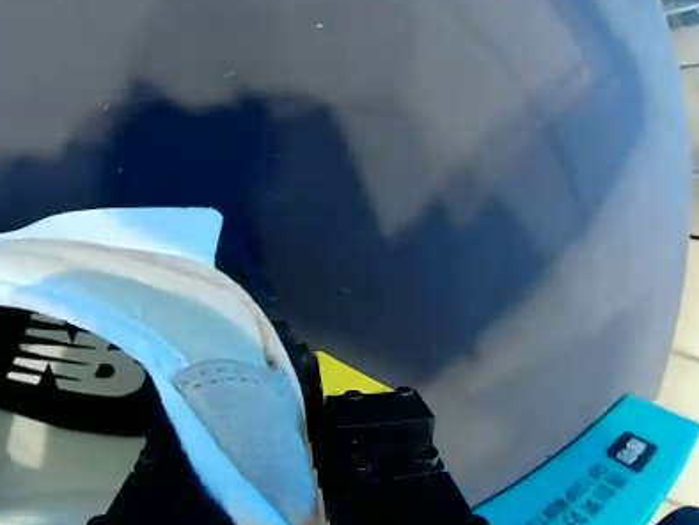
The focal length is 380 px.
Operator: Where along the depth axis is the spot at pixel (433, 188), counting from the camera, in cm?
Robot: 19.1 centimetres from the camera.
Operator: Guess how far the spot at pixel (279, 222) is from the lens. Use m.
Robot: 0.161 metres from the camera.
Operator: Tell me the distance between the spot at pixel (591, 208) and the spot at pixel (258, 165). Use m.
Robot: approx 0.262 metres
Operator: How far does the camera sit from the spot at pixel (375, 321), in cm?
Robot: 19.0 centimetres or so.
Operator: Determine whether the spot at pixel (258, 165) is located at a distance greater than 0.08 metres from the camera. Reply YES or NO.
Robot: YES.
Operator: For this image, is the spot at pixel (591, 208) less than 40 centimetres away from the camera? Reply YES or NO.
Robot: YES.
